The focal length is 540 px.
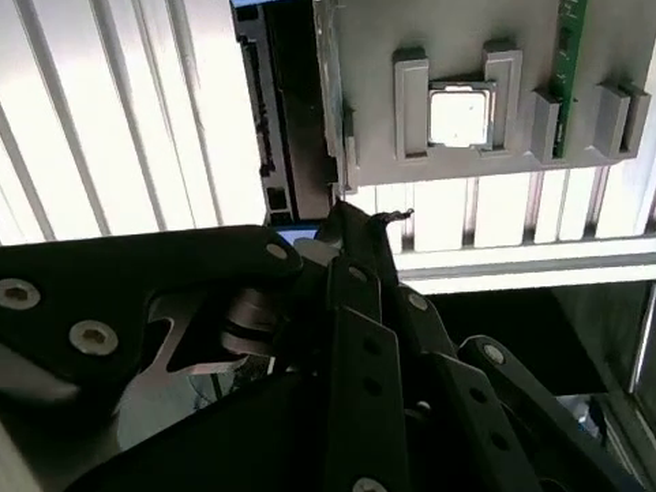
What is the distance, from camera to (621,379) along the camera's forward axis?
1464mm

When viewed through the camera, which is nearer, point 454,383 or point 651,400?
point 454,383

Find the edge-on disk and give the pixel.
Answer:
(285, 102)

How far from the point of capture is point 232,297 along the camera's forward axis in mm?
103

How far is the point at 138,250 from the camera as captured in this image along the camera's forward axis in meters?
0.092

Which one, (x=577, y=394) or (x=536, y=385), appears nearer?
(x=536, y=385)

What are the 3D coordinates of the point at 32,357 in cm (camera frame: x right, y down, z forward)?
(-3.7, 1.4, 6.5)

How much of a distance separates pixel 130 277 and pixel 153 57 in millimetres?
248

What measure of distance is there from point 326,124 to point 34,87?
0.228m

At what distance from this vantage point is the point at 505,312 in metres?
1.280

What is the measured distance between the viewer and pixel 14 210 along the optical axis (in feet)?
1.137

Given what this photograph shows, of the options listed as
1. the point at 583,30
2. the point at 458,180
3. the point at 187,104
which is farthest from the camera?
the point at 458,180

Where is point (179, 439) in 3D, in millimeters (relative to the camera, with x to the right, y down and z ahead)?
(-19, 25, 68)

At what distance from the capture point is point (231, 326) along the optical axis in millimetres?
107

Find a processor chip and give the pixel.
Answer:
[456,115]

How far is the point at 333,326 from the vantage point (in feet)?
0.306

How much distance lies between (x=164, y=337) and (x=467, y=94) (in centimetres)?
24.2

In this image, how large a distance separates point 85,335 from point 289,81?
0.102 metres

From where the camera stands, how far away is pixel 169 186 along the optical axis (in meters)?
0.338
